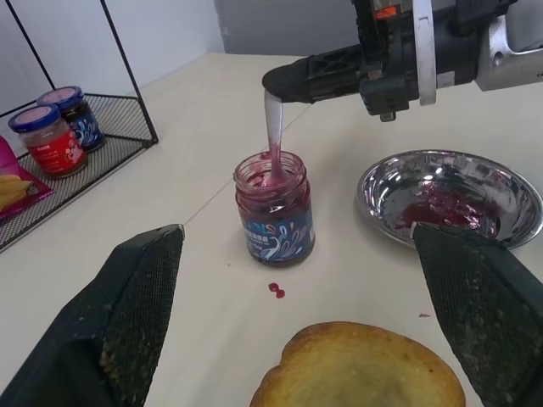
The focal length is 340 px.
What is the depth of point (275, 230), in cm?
24.2
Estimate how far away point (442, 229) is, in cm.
8.9
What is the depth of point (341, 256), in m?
0.271
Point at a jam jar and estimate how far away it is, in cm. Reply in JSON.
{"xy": [276, 215], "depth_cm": 23.5}
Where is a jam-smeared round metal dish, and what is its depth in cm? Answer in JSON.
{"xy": [447, 188], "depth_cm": 30.6}
